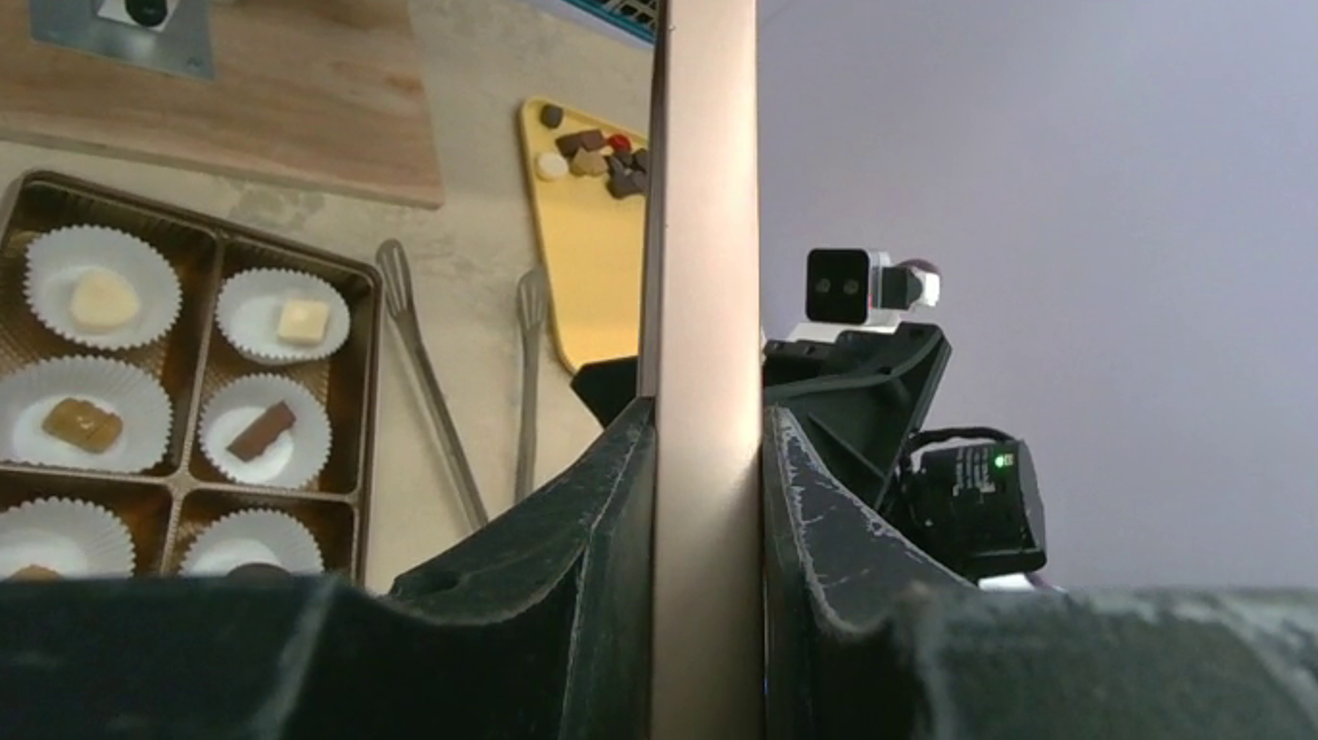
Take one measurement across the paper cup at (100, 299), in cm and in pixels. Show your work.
Actual size ≈ 6.8 cm
Edges: (95, 346), (109, 230)
Size in pixels = √((109 - 95)² + (346 - 230)²) = 117 px
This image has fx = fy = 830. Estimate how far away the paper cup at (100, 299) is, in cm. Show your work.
Depth = focal length × actual size / size in pixels = 830 × 6.8 / 117 = 48.2 cm
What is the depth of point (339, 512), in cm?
49.3
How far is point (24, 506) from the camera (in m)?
0.389
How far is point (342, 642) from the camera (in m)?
0.032
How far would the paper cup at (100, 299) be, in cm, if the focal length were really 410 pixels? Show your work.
Depth = focal length × actual size / size in pixels = 410 × 6.8 / 117 = 23.8 cm
